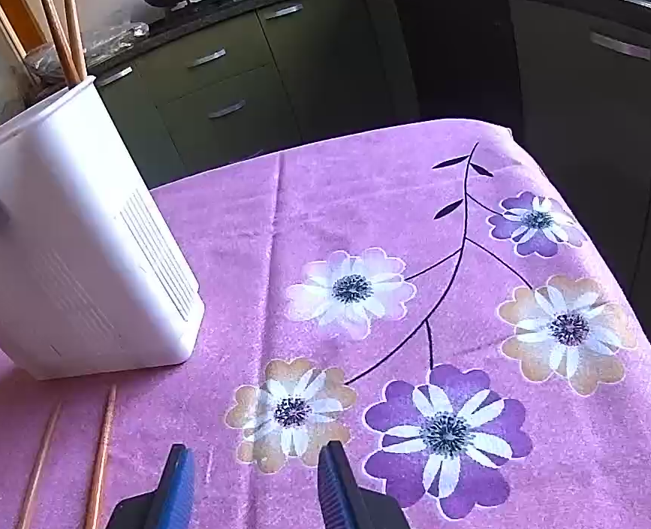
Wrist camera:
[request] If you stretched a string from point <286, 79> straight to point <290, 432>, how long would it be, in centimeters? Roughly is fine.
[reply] 168
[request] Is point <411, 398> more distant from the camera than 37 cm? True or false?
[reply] False.
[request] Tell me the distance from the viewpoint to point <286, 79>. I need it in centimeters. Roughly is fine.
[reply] 168
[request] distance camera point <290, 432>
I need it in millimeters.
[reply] 199
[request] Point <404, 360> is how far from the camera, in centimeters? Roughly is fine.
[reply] 22
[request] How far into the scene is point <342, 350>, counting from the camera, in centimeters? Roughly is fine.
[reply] 23
